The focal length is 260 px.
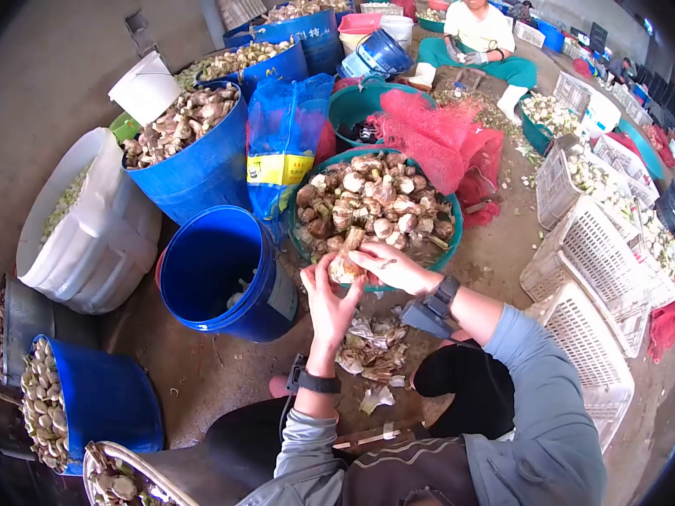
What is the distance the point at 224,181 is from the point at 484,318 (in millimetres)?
866

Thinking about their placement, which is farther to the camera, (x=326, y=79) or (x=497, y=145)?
(x=497, y=145)

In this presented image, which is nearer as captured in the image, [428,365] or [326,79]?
[428,365]

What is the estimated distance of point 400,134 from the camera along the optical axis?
2.799 ft

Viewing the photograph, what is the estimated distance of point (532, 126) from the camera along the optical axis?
1053mm

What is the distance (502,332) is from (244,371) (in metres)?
0.784

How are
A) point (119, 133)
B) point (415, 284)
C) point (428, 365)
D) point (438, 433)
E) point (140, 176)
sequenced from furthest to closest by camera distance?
point (119, 133), point (140, 176), point (428, 365), point (438, 433), point (415, 284)

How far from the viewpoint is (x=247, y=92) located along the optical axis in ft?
3.106

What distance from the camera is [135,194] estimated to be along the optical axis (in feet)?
2.735

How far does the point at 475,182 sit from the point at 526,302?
21.73 inches

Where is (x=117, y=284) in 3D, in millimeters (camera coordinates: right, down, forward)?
(-926, 131, 795)

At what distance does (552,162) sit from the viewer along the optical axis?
2.721ft

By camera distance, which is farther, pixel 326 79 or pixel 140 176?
pixel 326 79

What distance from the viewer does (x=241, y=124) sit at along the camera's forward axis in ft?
2.501

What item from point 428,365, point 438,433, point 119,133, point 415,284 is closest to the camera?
point 415,284

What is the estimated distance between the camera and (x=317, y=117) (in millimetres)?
852

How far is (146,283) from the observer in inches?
37.87

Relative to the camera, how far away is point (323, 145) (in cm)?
92.4

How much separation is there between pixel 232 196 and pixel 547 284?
1.179 m

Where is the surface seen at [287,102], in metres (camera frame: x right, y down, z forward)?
(-0.161, -0.496, 0.737)

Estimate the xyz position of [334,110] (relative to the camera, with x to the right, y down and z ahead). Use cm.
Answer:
(-1.1, -72.7, 118.1)

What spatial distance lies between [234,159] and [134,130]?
630mm

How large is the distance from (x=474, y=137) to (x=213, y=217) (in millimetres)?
915
